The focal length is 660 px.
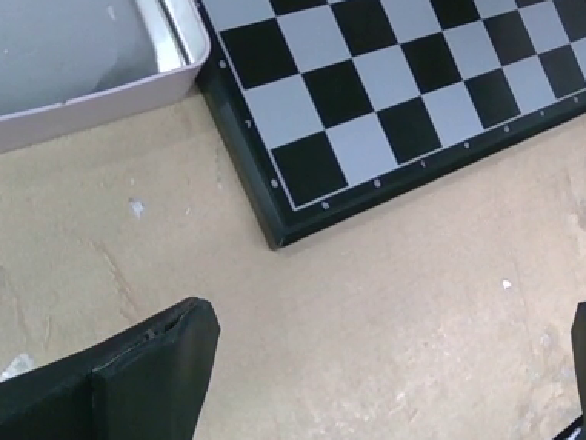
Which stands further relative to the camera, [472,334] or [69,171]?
[472,334]

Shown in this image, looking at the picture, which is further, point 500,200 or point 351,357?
point 500,200

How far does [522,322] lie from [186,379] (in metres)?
0.297

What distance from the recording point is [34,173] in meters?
0.320

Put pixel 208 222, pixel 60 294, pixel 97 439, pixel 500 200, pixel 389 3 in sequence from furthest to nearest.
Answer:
1. pixel 500 200
2. pixel 389 3
3. pixel 208 222
4. pixel 60 294
5. pixel 97 439

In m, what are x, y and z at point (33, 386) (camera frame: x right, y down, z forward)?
(-0.035, 0.023, 0.101)

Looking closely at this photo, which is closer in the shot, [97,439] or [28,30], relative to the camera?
[97,439]

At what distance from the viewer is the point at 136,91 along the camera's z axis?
29.9cm

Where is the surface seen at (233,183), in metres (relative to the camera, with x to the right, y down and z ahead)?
(-0.028, -0.018, 0.346)

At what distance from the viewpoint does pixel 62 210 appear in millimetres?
321

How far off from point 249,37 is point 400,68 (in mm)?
84

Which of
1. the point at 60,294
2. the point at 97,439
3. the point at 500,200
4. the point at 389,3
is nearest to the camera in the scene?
the point at 97,439

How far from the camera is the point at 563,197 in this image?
40.9 cm

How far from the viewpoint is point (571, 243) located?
0.406 m

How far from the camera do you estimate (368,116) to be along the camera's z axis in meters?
0.356

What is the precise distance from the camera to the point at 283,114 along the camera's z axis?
1.119 ft

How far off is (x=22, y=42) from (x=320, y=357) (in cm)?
20.2

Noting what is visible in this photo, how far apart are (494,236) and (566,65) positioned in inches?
4.97

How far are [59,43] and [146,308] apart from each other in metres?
0.128

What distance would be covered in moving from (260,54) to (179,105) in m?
0.047

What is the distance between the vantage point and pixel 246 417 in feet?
1.088

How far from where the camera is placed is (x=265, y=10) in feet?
1.135

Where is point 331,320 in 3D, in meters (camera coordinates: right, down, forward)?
(0.021, 0.052, 0.351)
